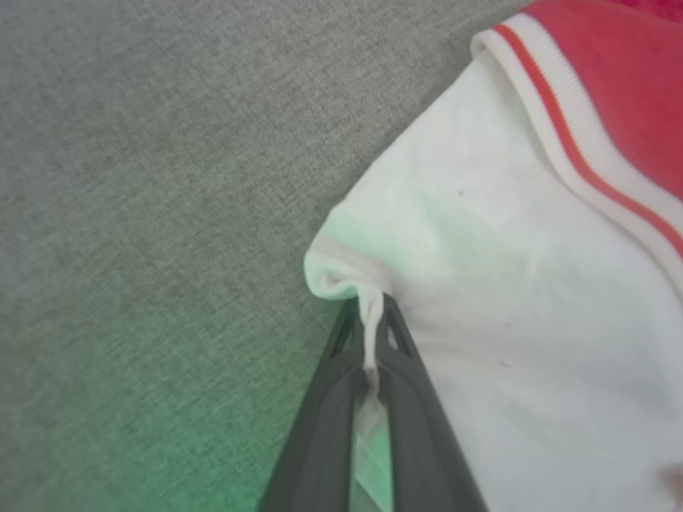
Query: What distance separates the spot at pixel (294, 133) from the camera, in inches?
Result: 4.6 in
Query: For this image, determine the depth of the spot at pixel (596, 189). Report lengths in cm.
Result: 9.4 cm
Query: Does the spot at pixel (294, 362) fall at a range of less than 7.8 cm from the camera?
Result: no
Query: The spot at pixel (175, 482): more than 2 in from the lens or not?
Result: yes
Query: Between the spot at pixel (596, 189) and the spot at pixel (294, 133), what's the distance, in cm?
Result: 9.5 cm
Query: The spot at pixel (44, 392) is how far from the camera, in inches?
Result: 4.3 in
